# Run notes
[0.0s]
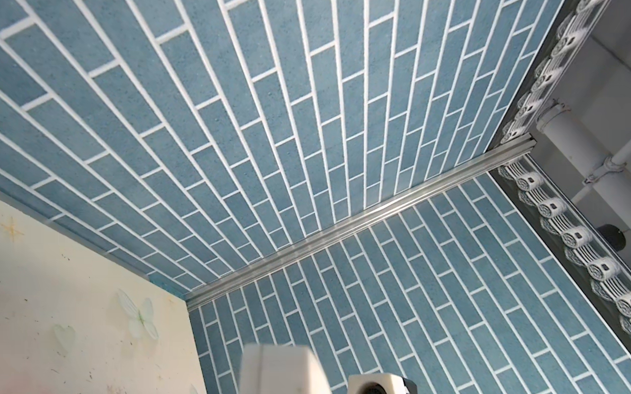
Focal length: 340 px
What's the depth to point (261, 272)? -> 856 mm
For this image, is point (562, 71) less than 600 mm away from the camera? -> no
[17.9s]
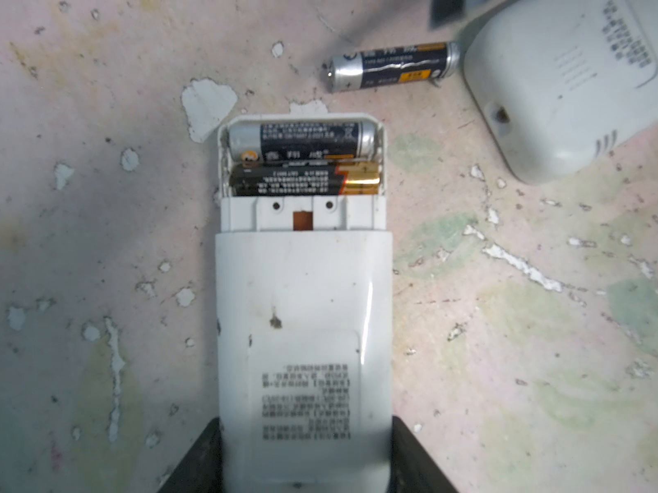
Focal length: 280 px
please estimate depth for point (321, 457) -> 77 mm
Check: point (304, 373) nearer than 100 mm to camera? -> yes
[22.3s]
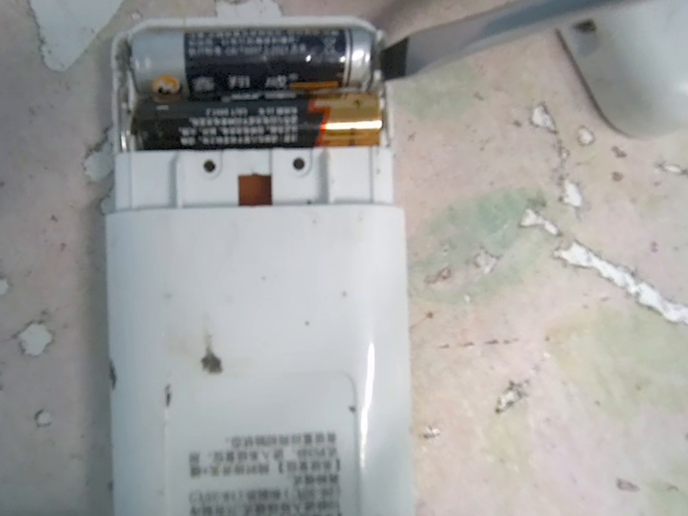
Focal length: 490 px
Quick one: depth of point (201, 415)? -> 78 mm
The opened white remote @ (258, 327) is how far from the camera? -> 80 mm
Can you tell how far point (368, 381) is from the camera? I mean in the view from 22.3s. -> 84 mm
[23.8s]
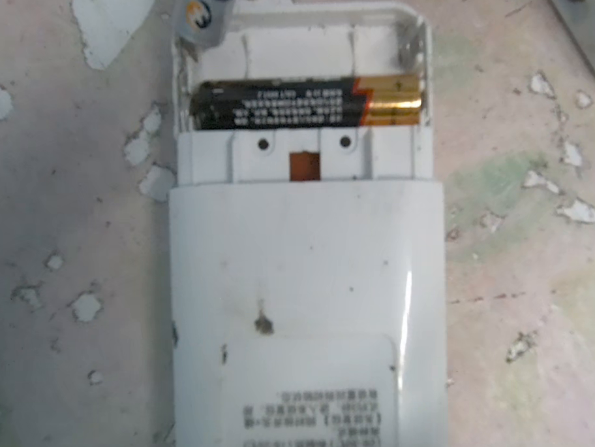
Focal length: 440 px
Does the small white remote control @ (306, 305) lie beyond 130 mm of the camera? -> no
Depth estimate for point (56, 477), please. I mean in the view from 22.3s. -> 88 mm
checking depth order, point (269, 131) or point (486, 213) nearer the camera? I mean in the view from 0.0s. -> point (269, 131)
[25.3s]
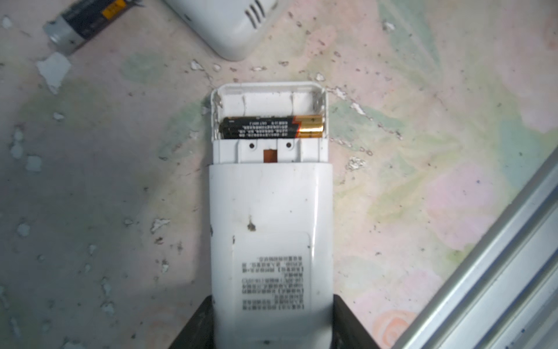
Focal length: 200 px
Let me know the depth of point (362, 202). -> 110 mm
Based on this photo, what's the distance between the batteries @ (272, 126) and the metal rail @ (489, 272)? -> 158 mm
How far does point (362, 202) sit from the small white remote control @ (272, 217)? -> 58 mm
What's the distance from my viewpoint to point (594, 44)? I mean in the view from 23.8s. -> 93 mm
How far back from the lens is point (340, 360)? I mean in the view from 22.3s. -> 83 mm
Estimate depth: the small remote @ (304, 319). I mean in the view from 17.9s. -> 79 mm
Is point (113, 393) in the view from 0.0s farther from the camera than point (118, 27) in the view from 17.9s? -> yes
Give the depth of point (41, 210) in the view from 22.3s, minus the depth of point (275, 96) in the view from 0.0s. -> -410 mm
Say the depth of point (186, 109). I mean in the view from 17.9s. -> 96 mm
